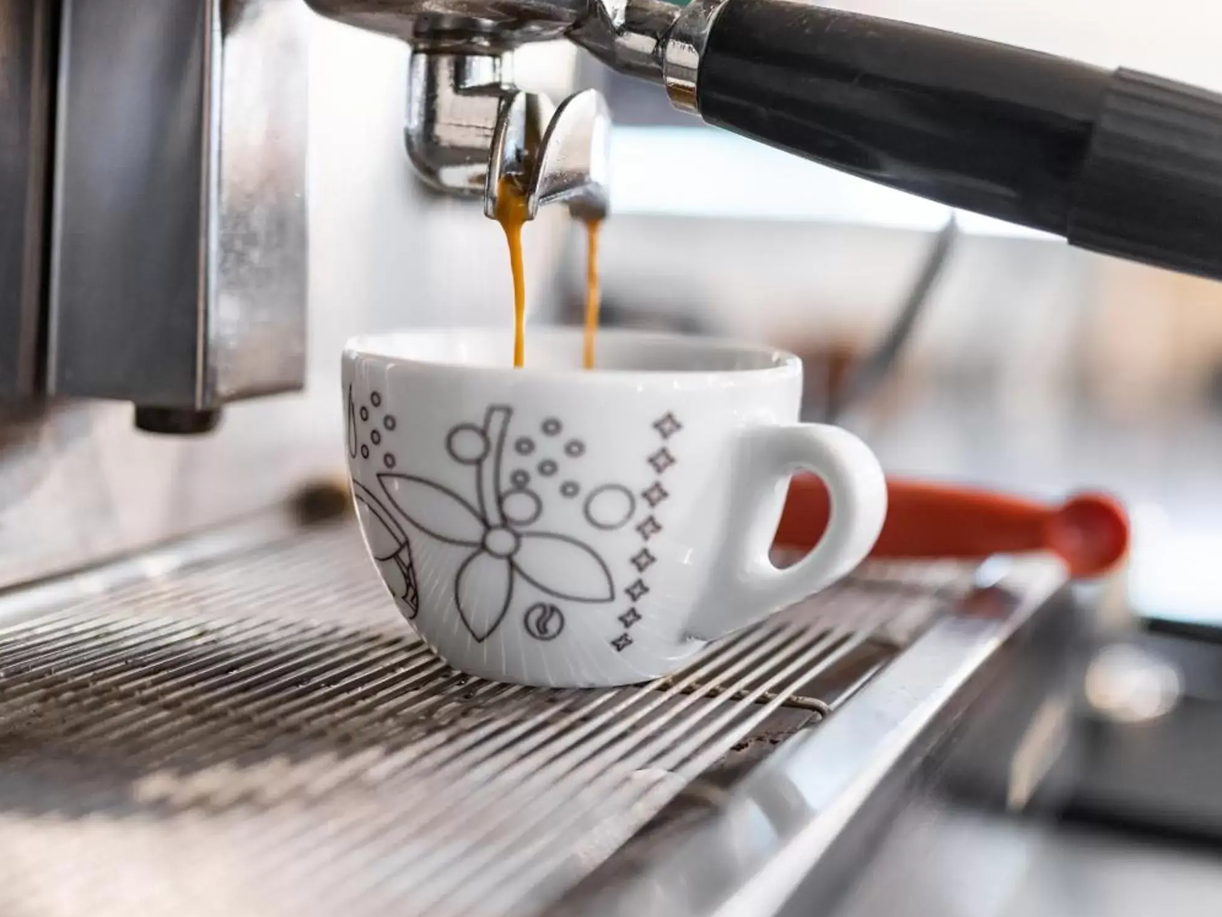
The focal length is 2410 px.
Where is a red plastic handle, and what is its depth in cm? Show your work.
Pixel: (970, 525)
Opposite edges: (782, 514), (1128, 536)
Size in pixels = √((1128 - 782)² + (536 - 514)²) = 347 px
True size ≈ 7.4 cm
Distance from the camera = focal length · true size / size in pixels = 2410 · 7.4 / 347 = 51.4 cm
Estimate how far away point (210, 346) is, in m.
0.433
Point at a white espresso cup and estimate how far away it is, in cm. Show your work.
Pixel: (591, 495)
Opposite edges: (351, 477), (882, 514)
Size in pixels = √((882 - 351)² + (514 - 477)²) = 532 px
True size ≈ 8.4 cm
Distance from the camera = focal length · true size / size in pixels = 2410 · 8.4 / 532 = 38.1 cm
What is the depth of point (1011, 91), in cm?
35.1
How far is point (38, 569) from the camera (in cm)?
43.9
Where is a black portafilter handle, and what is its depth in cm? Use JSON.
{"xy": [1025, 135], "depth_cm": 35.0}
